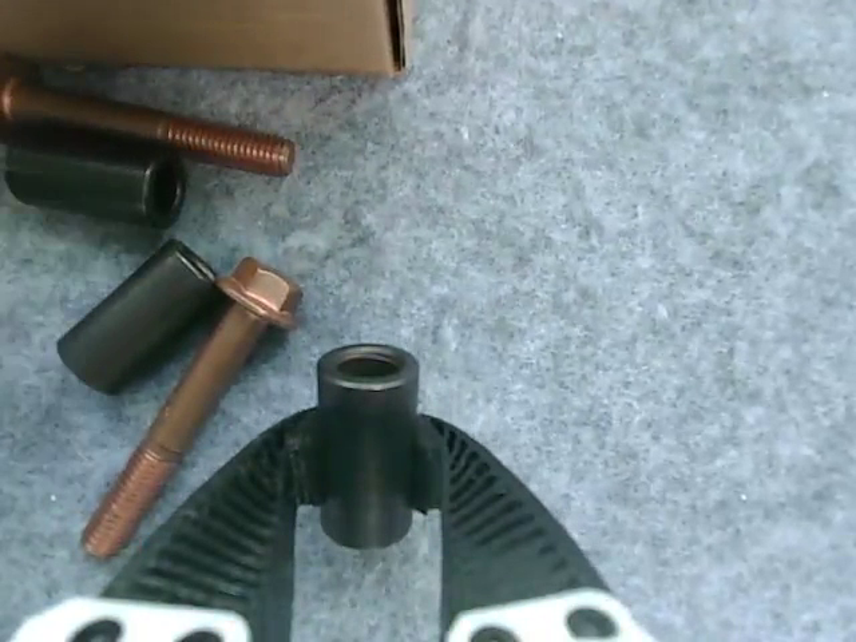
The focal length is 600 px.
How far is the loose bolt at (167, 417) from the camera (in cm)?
13.5
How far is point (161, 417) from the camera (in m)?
0.134
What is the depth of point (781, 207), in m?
0.141
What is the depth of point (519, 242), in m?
0.144
